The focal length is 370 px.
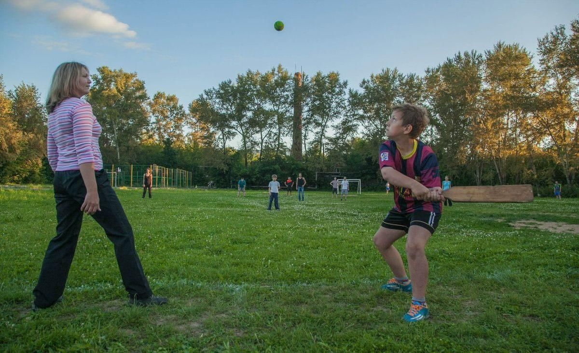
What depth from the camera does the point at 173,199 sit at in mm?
22484

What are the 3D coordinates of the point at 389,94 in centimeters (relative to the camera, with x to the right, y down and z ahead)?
(1639, -1350, 6078)

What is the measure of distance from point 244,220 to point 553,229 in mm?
9390

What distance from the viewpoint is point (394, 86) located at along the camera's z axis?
61.2 meters

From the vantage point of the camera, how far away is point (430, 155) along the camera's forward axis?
3.93m

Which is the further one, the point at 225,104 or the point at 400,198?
the point at 225,104

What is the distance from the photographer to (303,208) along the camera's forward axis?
18.5 m

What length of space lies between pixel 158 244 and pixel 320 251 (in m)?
3.22

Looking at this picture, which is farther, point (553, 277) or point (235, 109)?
point (235, 109)

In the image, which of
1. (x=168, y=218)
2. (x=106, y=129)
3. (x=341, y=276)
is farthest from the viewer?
(x=106, y=129)

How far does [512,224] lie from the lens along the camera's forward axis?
12.3 meters

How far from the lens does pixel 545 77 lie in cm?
4097

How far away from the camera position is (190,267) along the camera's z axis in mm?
5484

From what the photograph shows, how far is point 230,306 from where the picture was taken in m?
3.76

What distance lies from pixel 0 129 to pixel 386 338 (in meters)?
46.7

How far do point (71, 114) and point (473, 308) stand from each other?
4.46 metres

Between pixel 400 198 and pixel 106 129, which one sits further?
pixel 106 129

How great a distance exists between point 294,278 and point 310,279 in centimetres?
21

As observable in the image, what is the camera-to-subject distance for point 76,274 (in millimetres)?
4957

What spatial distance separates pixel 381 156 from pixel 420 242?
0.99 metres

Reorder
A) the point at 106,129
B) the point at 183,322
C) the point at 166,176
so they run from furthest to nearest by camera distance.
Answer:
1. the point at 106,129
2. the point at 166,176
3. the point at 183,322

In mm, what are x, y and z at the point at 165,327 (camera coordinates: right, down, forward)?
(-1063, 1288, 3160)

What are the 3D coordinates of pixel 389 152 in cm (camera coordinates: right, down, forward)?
(109, -26, 404)
